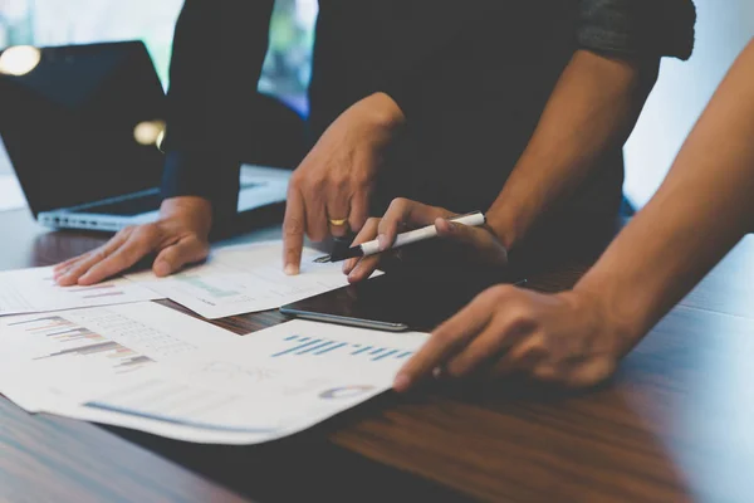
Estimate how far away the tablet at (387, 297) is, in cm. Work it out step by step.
Opposite edges: (280, 311), (525, 280)
Physical span ≈ 26.0 cm
Span in pixels = √((525 - 280)² + (311 - 280)²) = 247 px
Focal length ≈ 770 px
Distance = focal length × physical span / span in pixels = 770 × 26.0 / 247 = 81.1 cm
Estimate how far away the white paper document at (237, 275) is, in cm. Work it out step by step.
Opposite edges: (128, 276), (346, 284)
Physical span ≈ 26.9 cm
Span in pixels = √((346 - 128)² + (284 - 276)²) = 218 px
Distance = focal length × physical span / span in pixels = 770 × 26.9 / 218 = 95.0 cm
